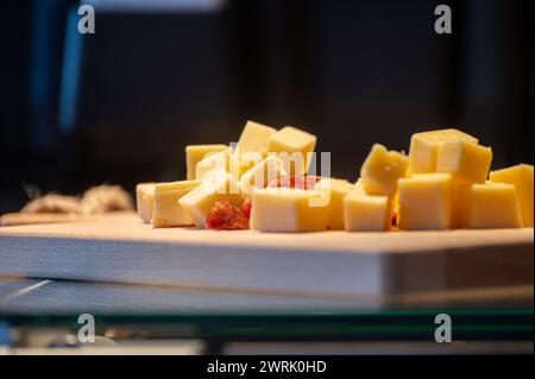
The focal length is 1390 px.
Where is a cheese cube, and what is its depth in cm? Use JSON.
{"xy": [287, 210], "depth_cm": 45.8}
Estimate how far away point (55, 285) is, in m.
0.475
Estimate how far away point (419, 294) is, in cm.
38.9
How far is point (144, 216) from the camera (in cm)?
56.1
